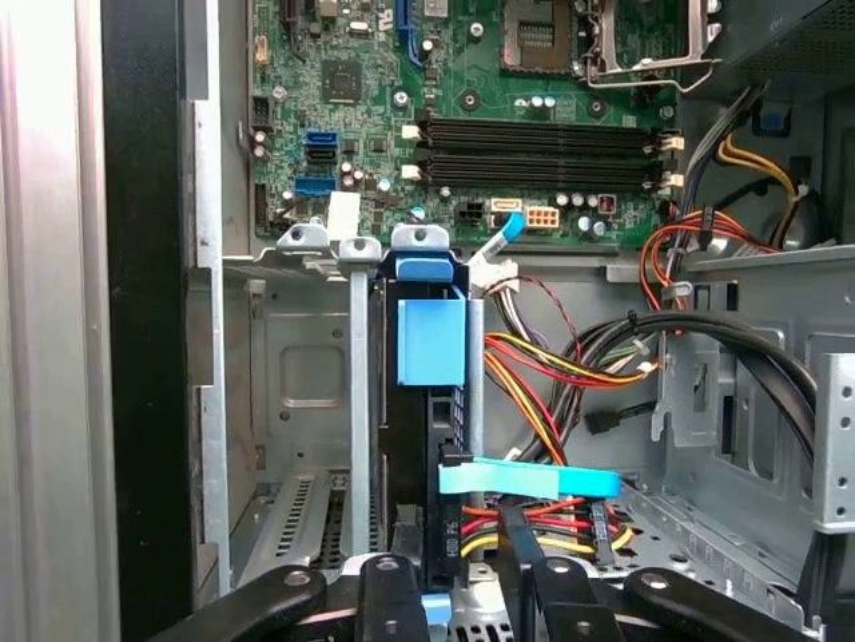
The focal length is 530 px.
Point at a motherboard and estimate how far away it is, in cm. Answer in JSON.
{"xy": [452, 113], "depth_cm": 29.5}
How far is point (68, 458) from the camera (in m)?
0.300
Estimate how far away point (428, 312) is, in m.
0.160
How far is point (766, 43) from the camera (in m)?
0.254
